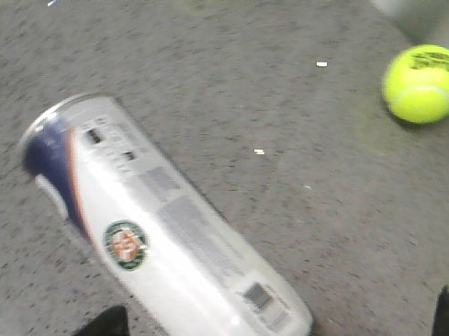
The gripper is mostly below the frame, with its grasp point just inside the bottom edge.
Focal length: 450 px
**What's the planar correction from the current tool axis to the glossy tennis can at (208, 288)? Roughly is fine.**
The gripper should go 4 centimeters to the left and 6 centimeters down.

